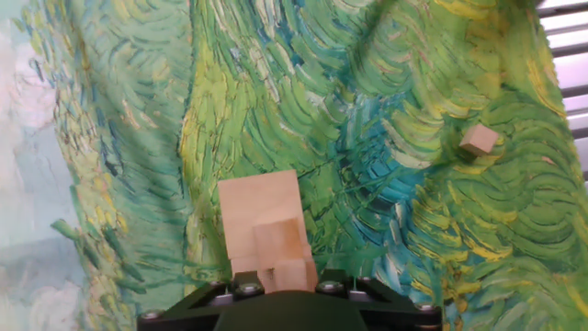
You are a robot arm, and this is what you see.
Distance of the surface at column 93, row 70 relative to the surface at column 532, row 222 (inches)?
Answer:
16.5
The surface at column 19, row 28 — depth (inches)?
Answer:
14.7
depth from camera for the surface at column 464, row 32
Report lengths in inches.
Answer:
15.5
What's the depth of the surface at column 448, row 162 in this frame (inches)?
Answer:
15.0
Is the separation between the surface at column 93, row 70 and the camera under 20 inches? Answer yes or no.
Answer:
Yes
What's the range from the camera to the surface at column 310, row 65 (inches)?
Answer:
15.2
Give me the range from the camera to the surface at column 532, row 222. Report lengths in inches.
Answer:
15.0
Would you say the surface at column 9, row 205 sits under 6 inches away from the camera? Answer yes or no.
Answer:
No
